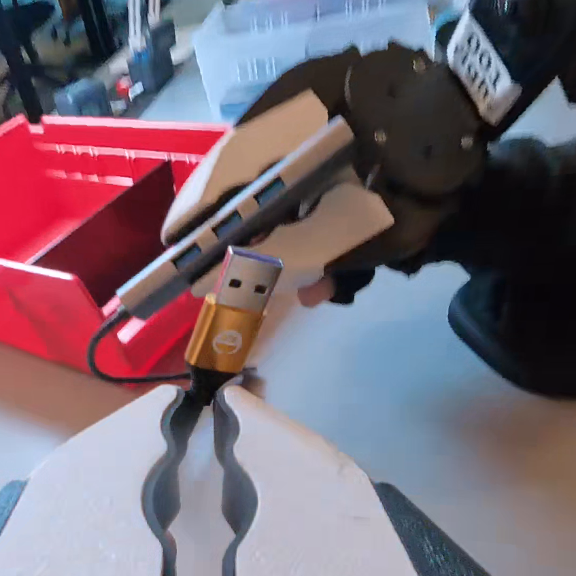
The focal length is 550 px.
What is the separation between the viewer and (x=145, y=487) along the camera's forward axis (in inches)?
3.37

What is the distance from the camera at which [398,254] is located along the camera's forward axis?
26.2 cm

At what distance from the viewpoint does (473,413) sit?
34.3 centimetres

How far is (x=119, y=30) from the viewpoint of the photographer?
465.3 cm

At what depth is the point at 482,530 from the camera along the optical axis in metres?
0.28

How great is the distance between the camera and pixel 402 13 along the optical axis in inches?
30.84

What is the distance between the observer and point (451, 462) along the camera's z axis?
0.31m
